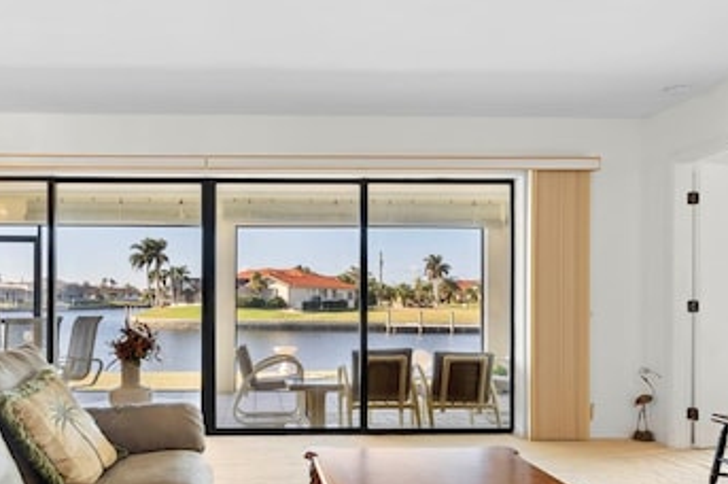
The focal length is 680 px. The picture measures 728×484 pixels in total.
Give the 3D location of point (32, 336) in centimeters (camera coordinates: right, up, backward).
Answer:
(-254, -72, -488)

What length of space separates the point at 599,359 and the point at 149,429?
151 inches

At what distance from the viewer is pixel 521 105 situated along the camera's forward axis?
5.13 m

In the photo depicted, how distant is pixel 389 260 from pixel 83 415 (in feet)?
11.0

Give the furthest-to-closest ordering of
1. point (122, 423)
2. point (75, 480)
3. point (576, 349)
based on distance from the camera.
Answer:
point (576, 349) > point (122, 423) > point (75, 480)

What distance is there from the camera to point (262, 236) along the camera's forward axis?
5331 mm

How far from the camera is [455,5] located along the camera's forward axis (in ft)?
11.2

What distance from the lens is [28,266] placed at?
4978 millimetres

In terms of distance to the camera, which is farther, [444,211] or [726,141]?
[444,211]

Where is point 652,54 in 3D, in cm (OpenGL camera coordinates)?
(158, 103, -420)

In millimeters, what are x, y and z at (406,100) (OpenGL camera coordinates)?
(263, 959, -4876)

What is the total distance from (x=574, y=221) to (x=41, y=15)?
3.94 metres

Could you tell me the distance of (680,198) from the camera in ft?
17.2

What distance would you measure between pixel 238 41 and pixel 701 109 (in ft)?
10.5

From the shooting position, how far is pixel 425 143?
5.31m

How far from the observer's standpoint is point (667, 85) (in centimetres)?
478

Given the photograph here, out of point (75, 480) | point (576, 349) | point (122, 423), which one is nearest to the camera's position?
point (75, 480)

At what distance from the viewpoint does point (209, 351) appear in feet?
16.9

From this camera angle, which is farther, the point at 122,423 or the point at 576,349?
the point at 576,349

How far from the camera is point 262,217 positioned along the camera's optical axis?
534 cm

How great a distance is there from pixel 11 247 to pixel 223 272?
167 cm

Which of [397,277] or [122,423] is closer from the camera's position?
[122,423]

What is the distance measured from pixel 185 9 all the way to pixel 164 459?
2.11 metres
